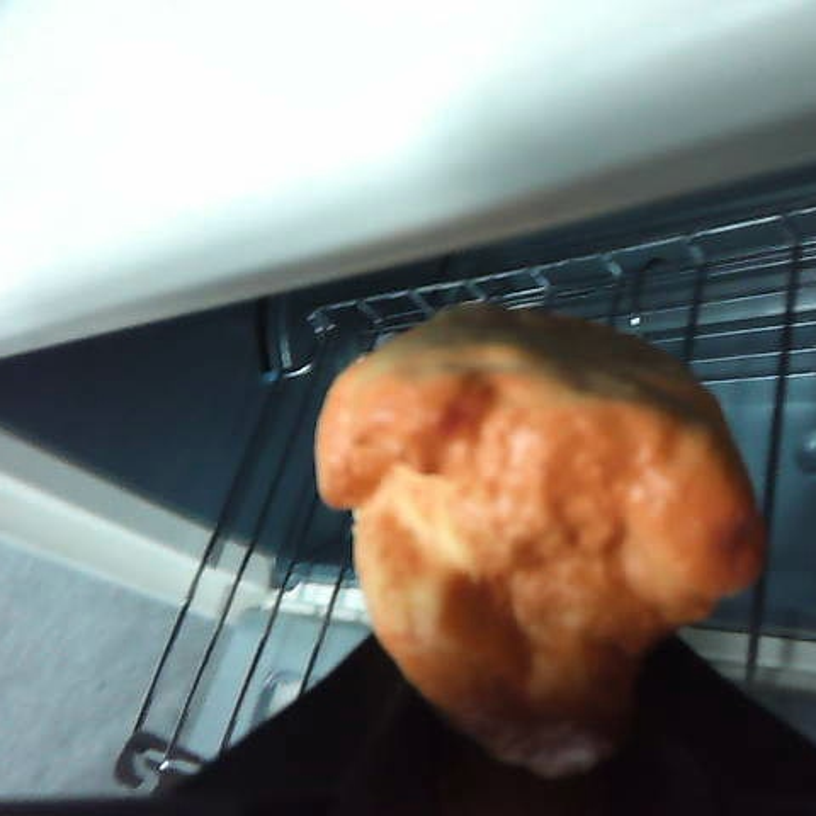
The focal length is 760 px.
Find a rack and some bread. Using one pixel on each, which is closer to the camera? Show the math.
Rack: pixel (810, 340), depth: about 22.4 cm
Bread: pixel (538, 544), depth: about 7.5 cm
Comparison: 7.5 < 22.4
Closer: bread
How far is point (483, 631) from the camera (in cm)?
7.5
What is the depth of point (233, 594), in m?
0.245
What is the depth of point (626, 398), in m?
0.078
